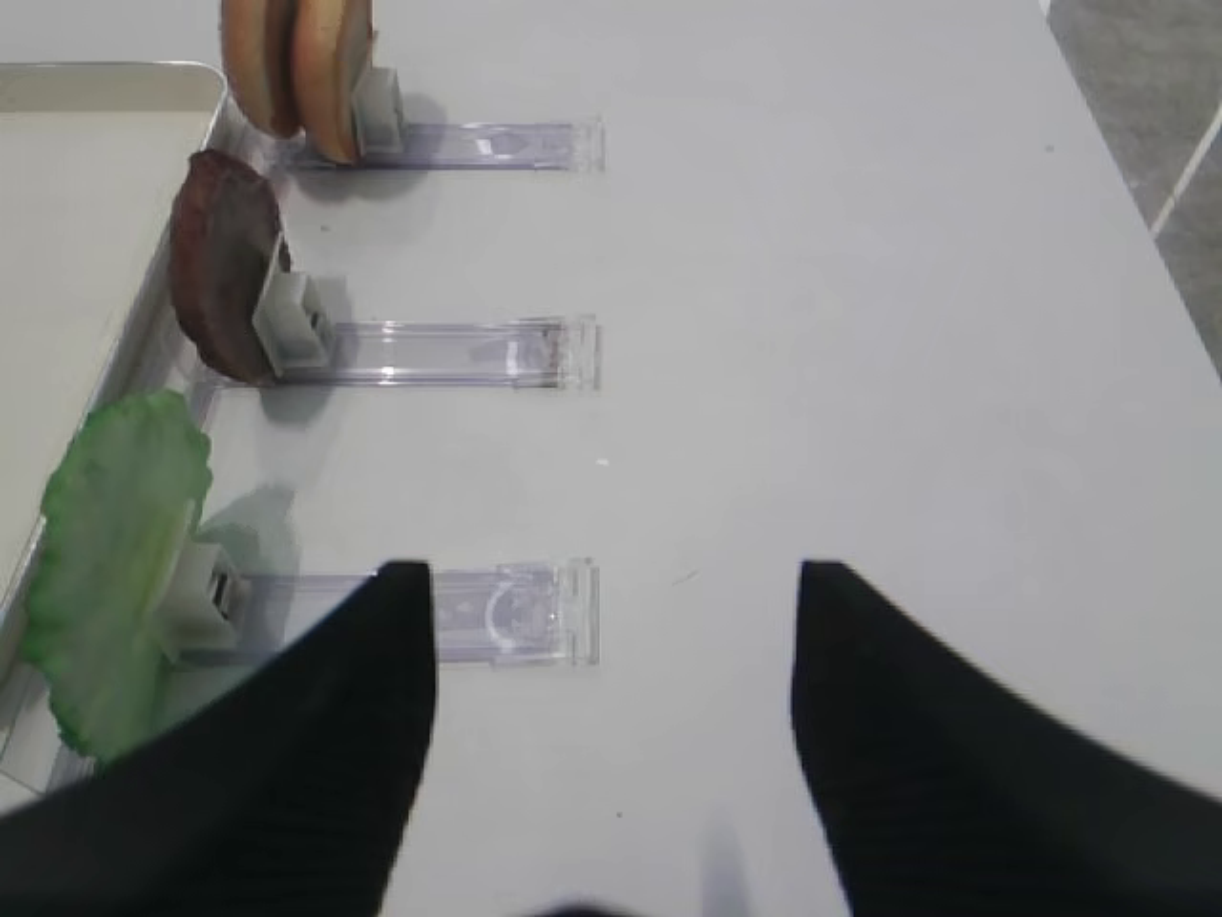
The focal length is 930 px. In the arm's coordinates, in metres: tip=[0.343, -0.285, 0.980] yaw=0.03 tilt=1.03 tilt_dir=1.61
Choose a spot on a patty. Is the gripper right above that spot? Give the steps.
Patty: pixel (220, 264)
Where the gripper would land: (623, 906)
Error right in the image ≈ -0.137 m
Error up in the image ≈ 0.185 m
Image right, in the arm's axes = (cos(yaw), sin(yaw)) = (cos(0.03), sin(0.03)) = (1.000, 0.030)
Image up, in the arm's axes = (-sin(yaw), cos(yaw)) = (-0.030, 1.000)
Move = error right * image right + error up * image up = -0.137 * (1.000, 0.030) + 0.185 * (-0.030, 1.000) = (-0.143, 0.181) m
New position = tip + move = (0.343, -0.285) + (-0.143, 0.181) = (0.200, -0.104) m
Distance to move = sqrt((-0.143)^2 + 0.181^2) = 0.231 m
Lined up (within 0.02 m)? 0.231 >= 0.02, so no
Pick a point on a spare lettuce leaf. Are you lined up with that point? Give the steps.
Spare lettuce leaf: pixel (113, 562)
Where the gripper would land: (623, 906)
Error right in the image ≈ -0.138 m
Error up in the image ≈ 0.071 m
Image right, in the arm's axes = (cos(yaw), sin(yaw)) = (cos(0.03), sin(0.03)) = (1.000, 0.030)
Image up, in the arm's axes = (-sin(yaw), cos(yaw)) = (-0.030, 1.000)
Move = error right * image right + error up * image up = -0.138 * (1.000, 0.030) + 0.071 * (-0.030, 1.000) = (-0.140, 0.067) m
New position = tip + move = (0.343, -0.285) + (-0.140, 0.067) = (0.203, -0.218) m
Distance to move = sqrt((-0.140)^2 + 0.067^2) = 0.155 m
Lined up (within 0.02 m)? 0.155 >= 0.02, so no
